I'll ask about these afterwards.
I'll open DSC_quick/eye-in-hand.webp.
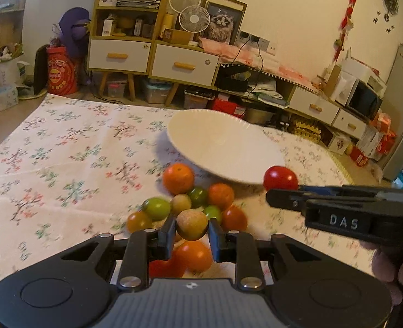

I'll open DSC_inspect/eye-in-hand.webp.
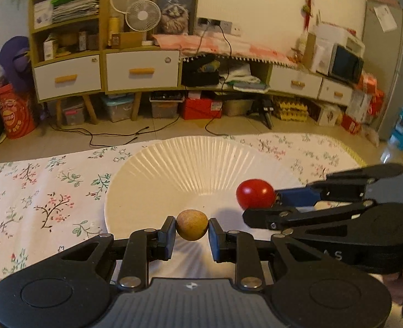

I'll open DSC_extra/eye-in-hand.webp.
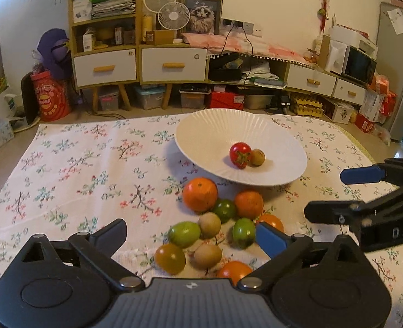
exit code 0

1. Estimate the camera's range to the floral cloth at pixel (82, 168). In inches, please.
Around 11.2 in.
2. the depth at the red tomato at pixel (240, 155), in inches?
I'd say 11.6 in.
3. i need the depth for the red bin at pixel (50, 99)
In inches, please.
It's about 39.3 in away.
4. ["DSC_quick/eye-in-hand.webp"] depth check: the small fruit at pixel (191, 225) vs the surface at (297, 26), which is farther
Probably the surface at (297, 26).
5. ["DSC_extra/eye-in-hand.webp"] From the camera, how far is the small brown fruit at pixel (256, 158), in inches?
It's roughly 12.3 in from the lens.
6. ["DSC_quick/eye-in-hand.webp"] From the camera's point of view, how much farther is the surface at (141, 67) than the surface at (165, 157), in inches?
Around 29.2 in, I think.
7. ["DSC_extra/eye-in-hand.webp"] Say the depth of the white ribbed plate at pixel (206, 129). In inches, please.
Maybe 14.0 in.
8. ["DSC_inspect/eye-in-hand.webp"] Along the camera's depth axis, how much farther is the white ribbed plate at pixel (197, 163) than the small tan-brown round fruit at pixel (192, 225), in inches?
Roughly 4.7 in.
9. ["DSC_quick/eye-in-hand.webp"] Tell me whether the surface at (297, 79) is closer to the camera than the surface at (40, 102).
no
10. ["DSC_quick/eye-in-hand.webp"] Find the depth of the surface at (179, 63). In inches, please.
About 42.6 in from the camera.
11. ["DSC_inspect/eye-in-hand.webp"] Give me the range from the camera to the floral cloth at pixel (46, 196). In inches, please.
Depth: 8.1 in.
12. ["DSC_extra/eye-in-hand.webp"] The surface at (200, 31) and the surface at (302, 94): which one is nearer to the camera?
That would be the surface at (200, 31).
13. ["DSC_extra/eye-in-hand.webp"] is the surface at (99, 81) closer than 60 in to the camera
yes
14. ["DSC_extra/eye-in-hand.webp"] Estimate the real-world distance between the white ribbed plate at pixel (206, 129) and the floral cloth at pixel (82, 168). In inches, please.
About 8.6 in apart.
